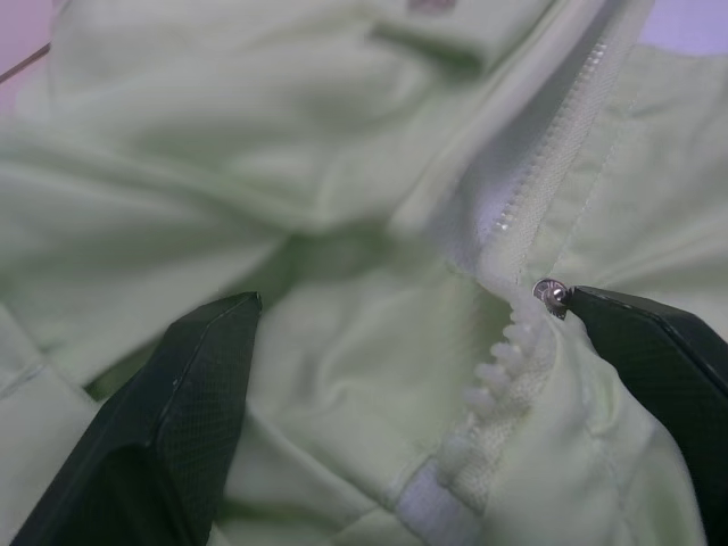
**Need depth of the surface at (704, 471) from the camera. Give it in mm. A rough figure will do. Just the number.**
65

**How far away does the pale zip teeth seen at (506, 354) sit from the point where this was shot in mm? A rough figure will do. Just the number.**
73

**Depth reading at the surface at (165, 291) in mm? A rough figure will do. Just the number.**
87

**The surface at (676, 288) is how far from the camera in mm? A rough figure will do. Just the number.**
102

**Please determine whether the surface at (555, 191) is closer to the camera than the surface at (122, 354).**
no

**what is distance of the surface at (552, 229) to the camera
Give it in mm. A rough figure will do. Just the number.**
104

**Next, the distance between the surface at (676, 288) and the pale zip teeth seen at (506, 354). Give it in mm. A rough figure will do. Just the number.**
57

